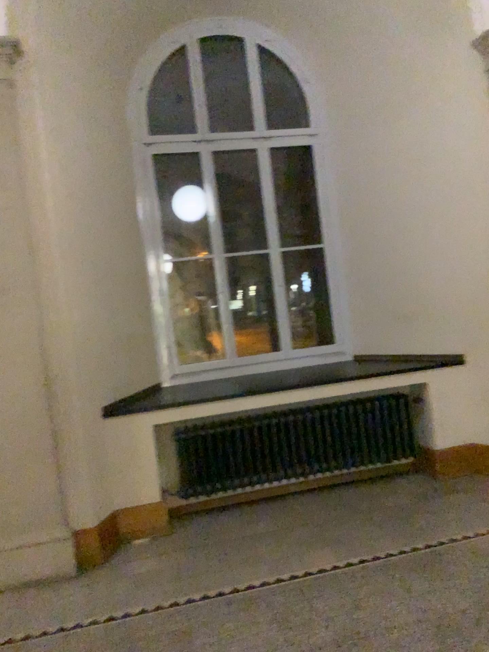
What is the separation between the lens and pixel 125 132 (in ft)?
15.6

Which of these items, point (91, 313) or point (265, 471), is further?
point (265, 471)

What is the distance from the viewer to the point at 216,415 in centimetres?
392

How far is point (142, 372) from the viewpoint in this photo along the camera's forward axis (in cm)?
462

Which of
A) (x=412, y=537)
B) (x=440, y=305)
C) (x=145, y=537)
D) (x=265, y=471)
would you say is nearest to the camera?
(x=412, y=537)

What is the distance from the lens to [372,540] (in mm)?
3293

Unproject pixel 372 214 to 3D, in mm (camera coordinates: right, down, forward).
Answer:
(1145, -935, 4863)

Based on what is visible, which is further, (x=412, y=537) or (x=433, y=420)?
(x=433, y=420)

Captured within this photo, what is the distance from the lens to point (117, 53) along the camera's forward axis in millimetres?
4605

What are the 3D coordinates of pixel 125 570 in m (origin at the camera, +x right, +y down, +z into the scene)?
(-0.72, 1.52, 3.29)

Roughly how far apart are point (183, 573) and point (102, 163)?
9.82ft

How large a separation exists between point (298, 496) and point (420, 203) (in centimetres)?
254

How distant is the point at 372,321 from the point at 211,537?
2411 mm

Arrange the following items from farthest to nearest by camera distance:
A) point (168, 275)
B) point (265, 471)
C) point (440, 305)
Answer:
point (168, 275)
point (440, 305)
point (265, 471)

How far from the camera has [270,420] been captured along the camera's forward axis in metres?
4.08

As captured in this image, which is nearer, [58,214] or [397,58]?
[58,214]

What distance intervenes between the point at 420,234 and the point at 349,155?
3.44 ft

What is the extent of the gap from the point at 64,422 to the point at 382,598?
6.86 ft

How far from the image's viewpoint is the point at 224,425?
13.2 ft

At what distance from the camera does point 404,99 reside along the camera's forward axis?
4480mm

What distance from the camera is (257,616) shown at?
2619 mm

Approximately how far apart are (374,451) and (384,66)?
3191 mm

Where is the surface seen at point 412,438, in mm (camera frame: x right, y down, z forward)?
(1351, 951, 4355)
